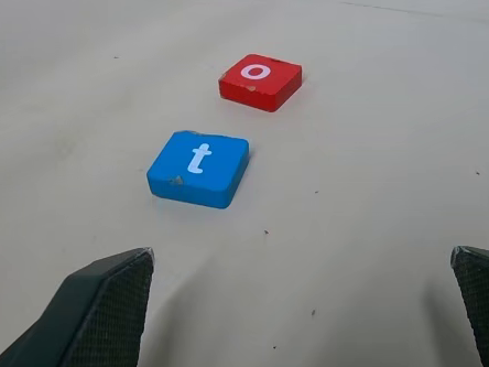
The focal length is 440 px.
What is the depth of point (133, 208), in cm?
15.2
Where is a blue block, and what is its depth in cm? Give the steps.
Location: (198, 168)
Opposite edges: (157, 159), (241, 175)
Span in the image = √((241 − 157)² + (175 − 159)²) = 86 px
Physical span ≈ 3.1 cm
Depth = focal length × physical span ÷ span in the image = 440 × 3.1 ÷ 86 = 15.9 cm
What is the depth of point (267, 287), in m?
0.127
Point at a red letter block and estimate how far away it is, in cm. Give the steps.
Location: (260, 83)
Opposite edges: (226, 73), (294, 91)
Span in the image = √((294 − 226)² + (91 − 73)²) = 70 px
Physical span ≈ 3.3 cm
Depth = focal length × physical span ÷ span in the image = 440 × 3.3 ÷ 70 = 20.7 cm
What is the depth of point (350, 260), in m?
0.132
